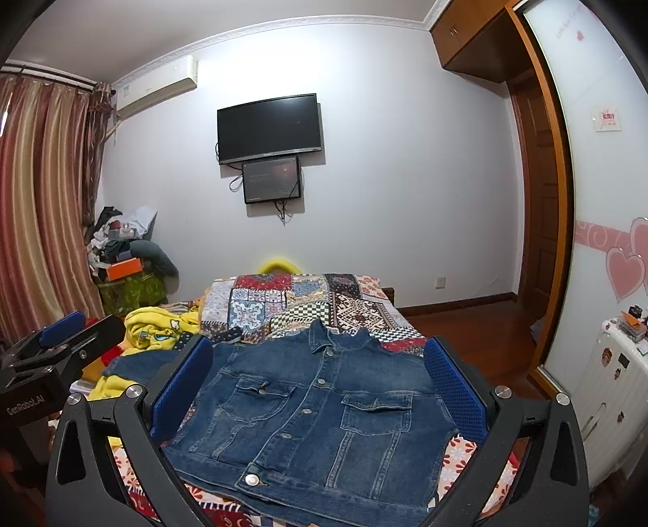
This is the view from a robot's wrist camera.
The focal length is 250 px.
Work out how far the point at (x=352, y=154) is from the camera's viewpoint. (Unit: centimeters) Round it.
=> About 159 centimeters
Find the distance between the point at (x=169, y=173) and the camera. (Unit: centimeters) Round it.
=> About 163 centimeters
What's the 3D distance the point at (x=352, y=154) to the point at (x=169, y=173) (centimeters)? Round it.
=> About 142 centimeters
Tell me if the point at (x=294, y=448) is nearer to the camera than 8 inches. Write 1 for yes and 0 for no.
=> 0
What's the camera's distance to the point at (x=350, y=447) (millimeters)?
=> About 271 millimeters
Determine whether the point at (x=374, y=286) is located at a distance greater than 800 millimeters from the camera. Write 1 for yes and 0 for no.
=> 1
